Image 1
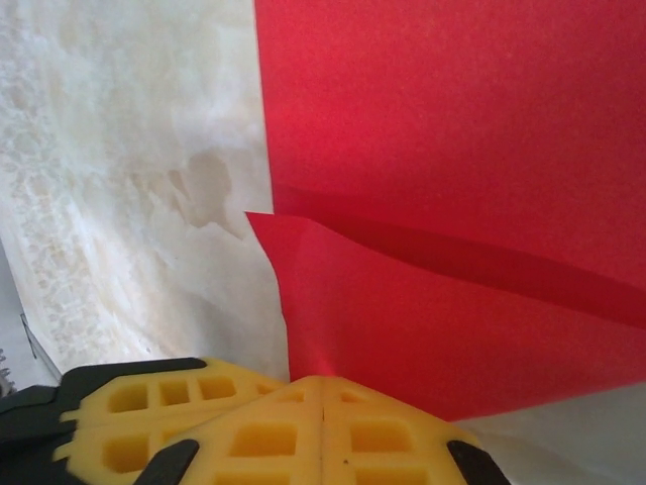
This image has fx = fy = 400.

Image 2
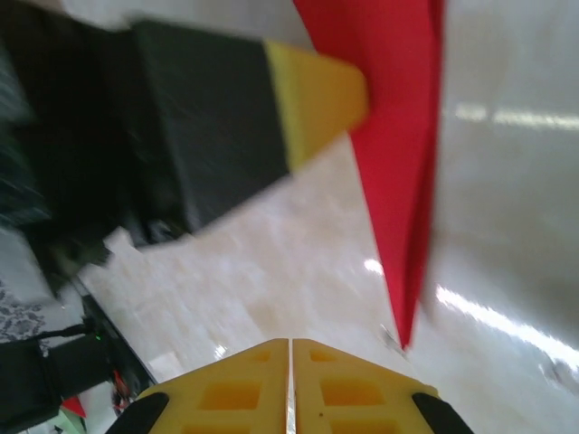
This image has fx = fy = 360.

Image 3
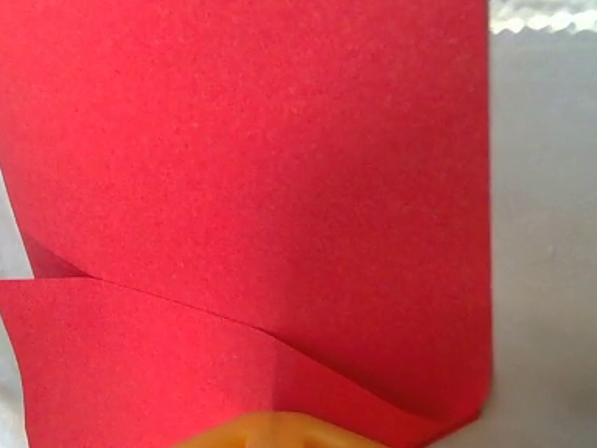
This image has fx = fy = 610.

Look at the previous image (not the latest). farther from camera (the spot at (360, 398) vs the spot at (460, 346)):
the spot at (460, 346)
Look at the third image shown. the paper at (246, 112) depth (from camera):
7.5 cm
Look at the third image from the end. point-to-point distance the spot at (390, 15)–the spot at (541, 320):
6.0 cm
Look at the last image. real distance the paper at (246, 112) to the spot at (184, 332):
4.0 cm
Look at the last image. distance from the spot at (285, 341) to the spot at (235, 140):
2.8 cm
